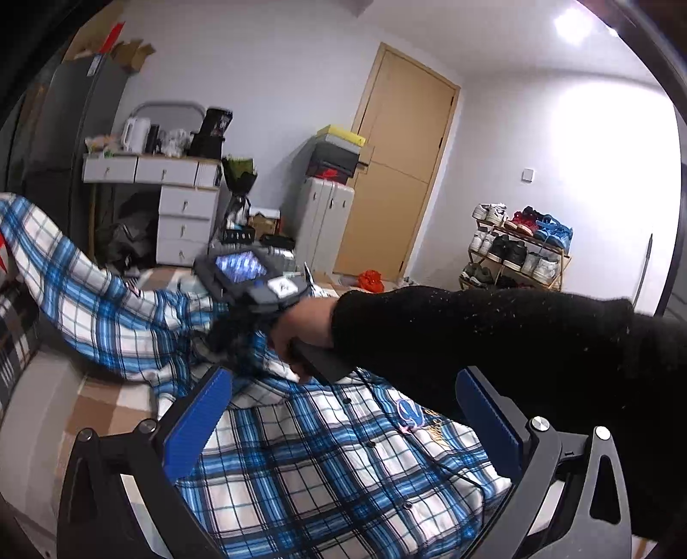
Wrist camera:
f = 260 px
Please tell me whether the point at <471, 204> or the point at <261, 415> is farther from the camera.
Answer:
the point at <471, 204>
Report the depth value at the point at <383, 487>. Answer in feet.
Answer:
0.8 feet
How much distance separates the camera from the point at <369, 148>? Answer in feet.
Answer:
6.1 feet
